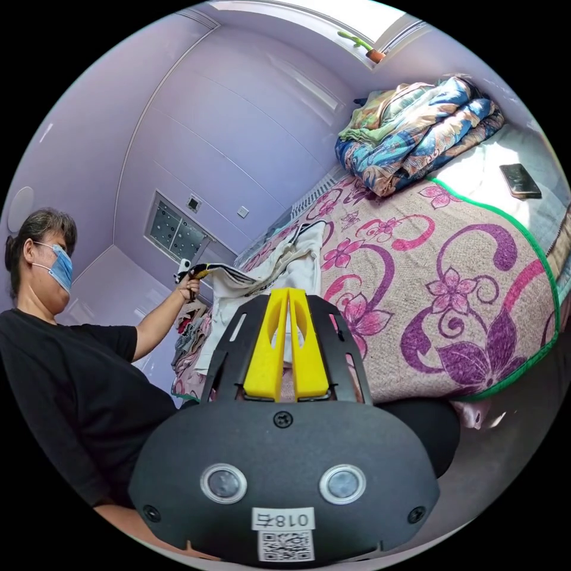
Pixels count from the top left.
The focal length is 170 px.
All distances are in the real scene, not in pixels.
The Euclidean distance from the point at (160, 227) to the point at (391, 275) measures 100.5 inches.
The range from the camera to the point at (316, 160) is 45.2 inches.
The point at (316, 160) lies at a distance from the point at (198, 251) of about 67.8 inches.
Measured from the camera, the closer of the point at (150, 303) and the point at (391, 275) is the point at (391, 275).
In camera coordinates, the point at (198, 251) has a depth of 77.7 inches.
A straight line from the point at (150, 303) to the point at (423, 313) would be 126.4 inches long.
Between the point at (423, 271) and the point at (423, 313), the one closer to the camera is the point at (423, 313).
